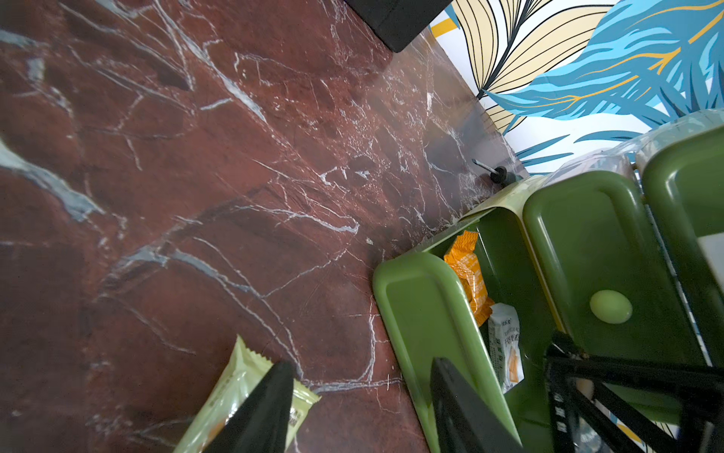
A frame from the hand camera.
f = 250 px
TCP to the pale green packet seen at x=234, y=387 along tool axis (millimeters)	5
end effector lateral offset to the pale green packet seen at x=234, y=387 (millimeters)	54 left
